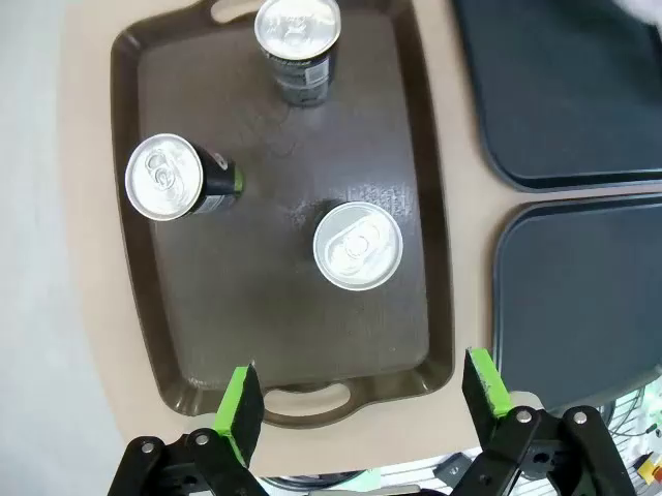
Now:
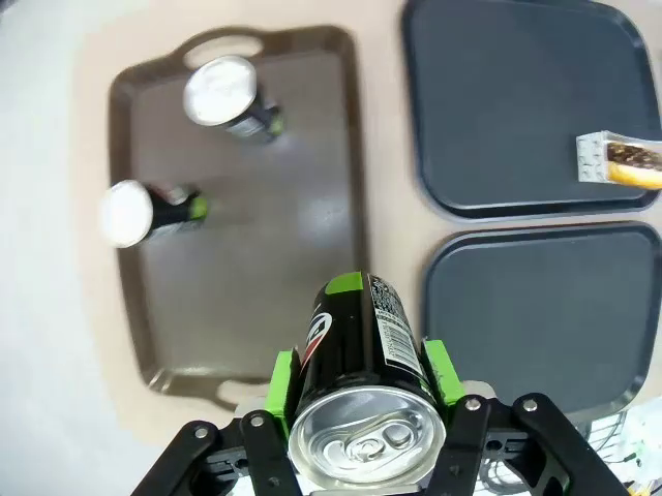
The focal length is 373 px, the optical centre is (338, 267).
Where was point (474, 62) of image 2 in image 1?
[523, 32]
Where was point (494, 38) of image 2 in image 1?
[538, 11]
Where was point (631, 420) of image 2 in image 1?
[649, 393]
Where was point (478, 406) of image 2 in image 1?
on the gripper
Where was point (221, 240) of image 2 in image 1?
[261, 221]
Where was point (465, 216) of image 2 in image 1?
[532, 186]
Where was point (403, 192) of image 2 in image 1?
[467, 161]
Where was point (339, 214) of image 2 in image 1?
[402, 185]
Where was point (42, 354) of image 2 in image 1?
[30, 380]
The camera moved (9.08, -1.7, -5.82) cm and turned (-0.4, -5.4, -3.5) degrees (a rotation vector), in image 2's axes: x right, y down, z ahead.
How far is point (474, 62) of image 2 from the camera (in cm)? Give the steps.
In image 1: (523, 32)
Lens distortion: too large to triangulate
Depth by eye ≈ 33.8 cm
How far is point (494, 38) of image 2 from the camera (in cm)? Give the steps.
In image 1: (538, 11)
Lens distortion: too large to triangulate
Depth by eye ≈ 33.0 cm
